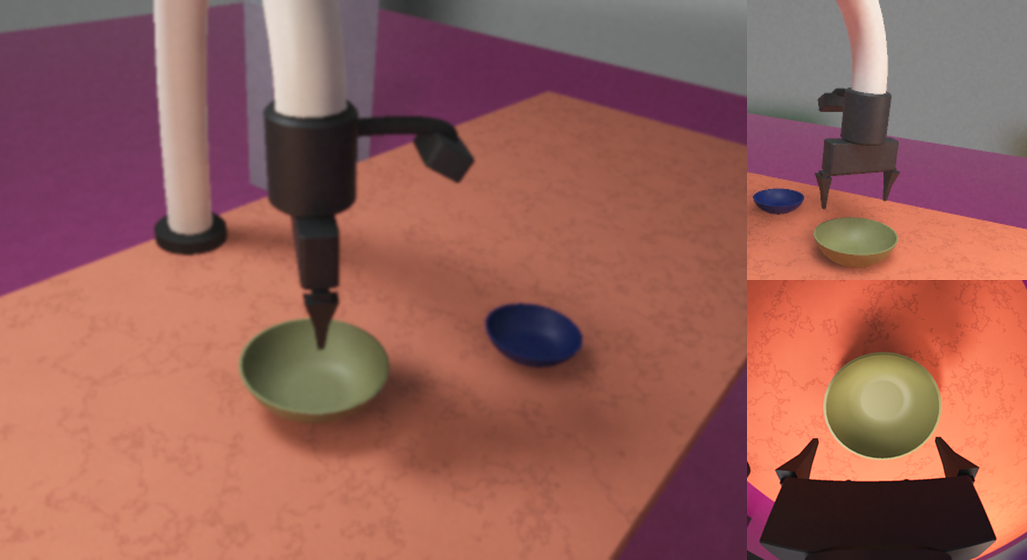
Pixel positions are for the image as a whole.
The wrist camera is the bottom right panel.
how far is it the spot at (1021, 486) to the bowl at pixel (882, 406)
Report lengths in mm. ~424 millimeters.
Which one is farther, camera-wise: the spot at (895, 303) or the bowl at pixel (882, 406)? The bowl at pixel (882, 406).
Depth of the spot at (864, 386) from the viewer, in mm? ~231 millimeters.
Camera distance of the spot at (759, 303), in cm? ~16.7 centimeters.
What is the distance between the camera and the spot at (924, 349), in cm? ~21.5 centimeters.
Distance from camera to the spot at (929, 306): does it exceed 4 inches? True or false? True.
